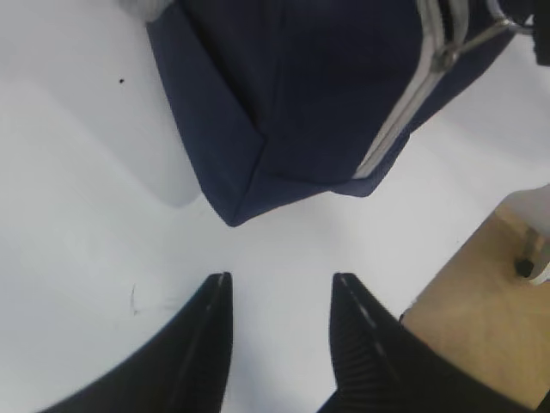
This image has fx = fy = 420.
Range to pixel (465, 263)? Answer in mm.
Looks like 1299 mm.

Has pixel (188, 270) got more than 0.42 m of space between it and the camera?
no

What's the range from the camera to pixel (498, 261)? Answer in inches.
Maybe 53.1 in.

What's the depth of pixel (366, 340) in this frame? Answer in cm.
It's roughly 8.3 cm from the lens.

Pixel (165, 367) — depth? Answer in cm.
I'd say 7.3 cm.

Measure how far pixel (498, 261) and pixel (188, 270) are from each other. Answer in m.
About 1.340 m, straight-line.

